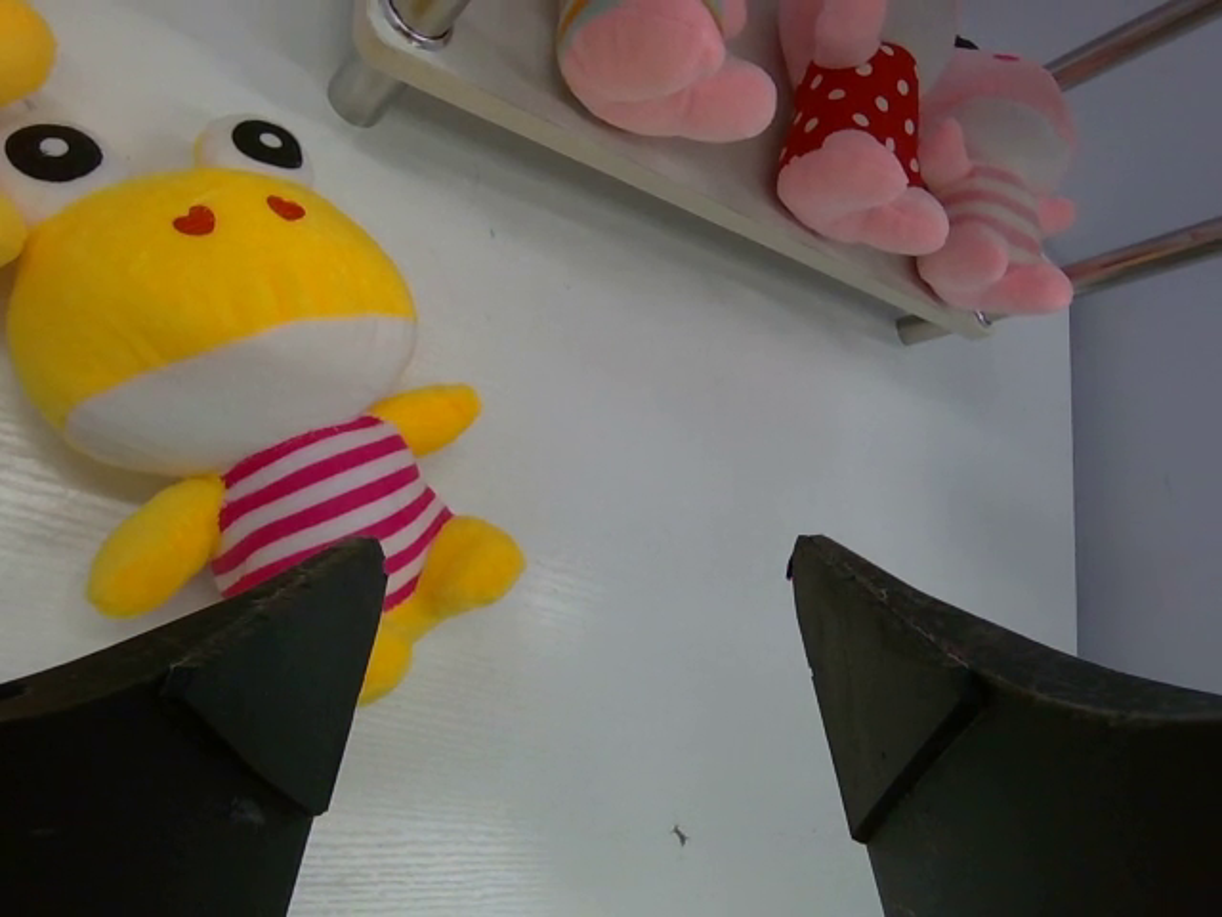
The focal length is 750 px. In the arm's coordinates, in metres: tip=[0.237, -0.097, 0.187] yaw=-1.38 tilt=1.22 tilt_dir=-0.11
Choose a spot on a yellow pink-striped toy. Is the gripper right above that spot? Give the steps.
Yellow pink-striped toy: at (251, 365)
Going straight down, the gripper lands at: (306, 594)
Error right in the image ≈ -0.043 m
Error up in the image ≈ 0.061 m
Image right, in the arm's axes = (cos(yaw), sin(yaw)) = (cos(-1.38), sin(-1.38)) = (0.190, -0.982)
Image up, in the arm's axes = (-sin(yaw), cos(yaw)) = (0.982, 0.190)
Move = error right × image right + error up × image up = -0.043 × (0.190, -0.982) + 0.061 × (0.982, 0.190) = (0.052, 0.054) m
New position = tip + move = (0.237, -0.097) + (0.052, 0.054) = (0.289, -0.043) m
Distance to move = √(0.052² + 0.054²) = 0.075 m
Lined up (within 0.02 m)? 0.075 ≥ 0.02, so no
